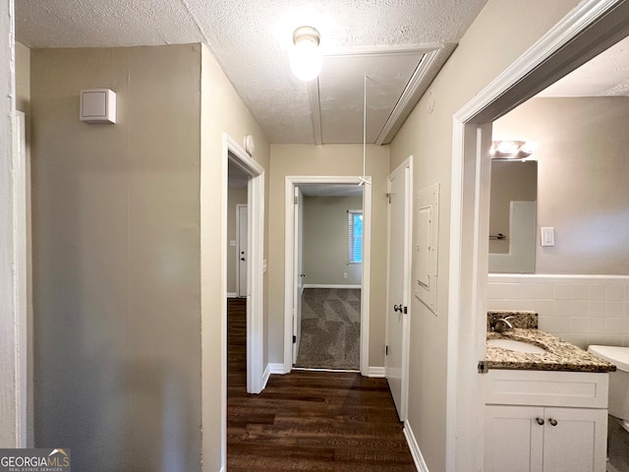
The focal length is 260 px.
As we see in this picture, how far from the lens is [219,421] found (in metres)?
1.45

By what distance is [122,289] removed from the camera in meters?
1.27

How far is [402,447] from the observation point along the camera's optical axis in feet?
5.91

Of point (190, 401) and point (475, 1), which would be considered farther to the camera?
point (190, 401)

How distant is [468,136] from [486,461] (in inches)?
61.9

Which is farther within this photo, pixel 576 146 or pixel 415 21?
pixel 576 146

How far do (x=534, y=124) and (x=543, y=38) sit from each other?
139 centimetres

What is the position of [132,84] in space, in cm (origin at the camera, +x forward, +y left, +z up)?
(125, 87, 72)

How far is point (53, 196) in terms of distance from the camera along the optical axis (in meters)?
1.27

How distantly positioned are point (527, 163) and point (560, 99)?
449mm

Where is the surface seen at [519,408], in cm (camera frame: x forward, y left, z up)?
(128, -100, -85)

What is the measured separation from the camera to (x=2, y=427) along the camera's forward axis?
0.38 m

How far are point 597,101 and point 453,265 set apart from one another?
5.32 ft

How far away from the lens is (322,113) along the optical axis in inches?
77.0

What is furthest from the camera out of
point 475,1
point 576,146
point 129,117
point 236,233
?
point 236,233

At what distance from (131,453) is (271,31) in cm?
207

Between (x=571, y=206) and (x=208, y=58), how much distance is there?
2373 millimetres

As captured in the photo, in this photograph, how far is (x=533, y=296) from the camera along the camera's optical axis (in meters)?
1.73

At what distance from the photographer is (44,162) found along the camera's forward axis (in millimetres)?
1264

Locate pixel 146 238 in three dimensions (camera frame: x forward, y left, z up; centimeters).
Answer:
(126, 81, -1)

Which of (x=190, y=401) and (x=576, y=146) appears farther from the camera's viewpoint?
(x=576, y=146)

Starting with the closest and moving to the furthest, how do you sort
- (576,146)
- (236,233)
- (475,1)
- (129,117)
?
1. (475,1)
2. (129,117)
3. (576,146)
4. (236,233)

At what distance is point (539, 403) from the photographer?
4.19 ft
